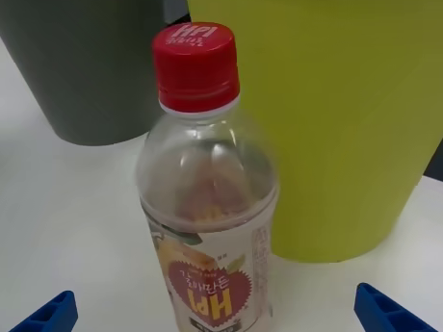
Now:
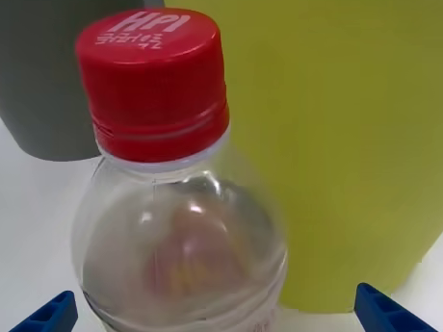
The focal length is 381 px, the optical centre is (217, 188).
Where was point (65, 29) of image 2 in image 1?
[102, 32]
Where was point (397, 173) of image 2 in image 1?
[362, 137]
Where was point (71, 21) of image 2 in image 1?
[106, 25]
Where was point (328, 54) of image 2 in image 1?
[306, 50]
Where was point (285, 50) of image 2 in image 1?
[277, 48]
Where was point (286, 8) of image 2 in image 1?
[276, 20]
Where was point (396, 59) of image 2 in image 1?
[351, 53]
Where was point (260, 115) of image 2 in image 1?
[261, 95]
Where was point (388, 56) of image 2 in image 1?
[346, 51]
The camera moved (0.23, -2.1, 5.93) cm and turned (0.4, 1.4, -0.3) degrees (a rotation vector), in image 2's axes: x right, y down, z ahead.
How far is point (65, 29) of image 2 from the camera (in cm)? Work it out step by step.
Same point in image 1: (102, 32)
Lens distortion: small
Corrected for the turn = (102, 32) rotated by (-0.4, -1.4, 0.3) degrees = (93, 33)
Disparity in x = 93 - 65 = 28 px
Pixels from centre = 93 - 217 = -124 px
Depth = (focal length × move right - pixels from centre × move ahead) / disparity = (381 × 0.23 - (-124) × 5.93) / 28 = (87.63 - (-735.32)) / 28 = 822.95 / 28 = 29.4 cm
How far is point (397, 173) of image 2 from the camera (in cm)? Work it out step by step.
Same point in image 1: (362, 137)
Lens distortion: small
Corrected for the turn = (362, 137) rotated by (-0.4, -1.4, 0.3) degrees = (352, 141)
Disparity in x = 352 - 397 = -45 px
Pixels from centre = 352 - 217 = 135 px
Depth = (focal length × move right - pixels from centre × move ahead) / disparity = (381 × 0.23 - 135 × 5.93) / (-45) = (87.63 - 800.55) / (-45) = -712.92 / (-45) = 15.8 cm
